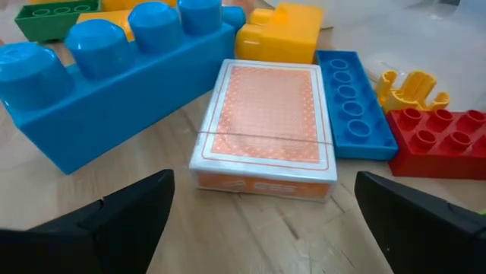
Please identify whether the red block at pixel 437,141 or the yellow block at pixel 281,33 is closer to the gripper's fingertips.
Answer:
red block
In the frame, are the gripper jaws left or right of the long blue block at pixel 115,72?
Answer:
right
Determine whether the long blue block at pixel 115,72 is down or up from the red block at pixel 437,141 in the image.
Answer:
up
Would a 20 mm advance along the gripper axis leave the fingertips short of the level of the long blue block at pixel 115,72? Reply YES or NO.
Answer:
YES.
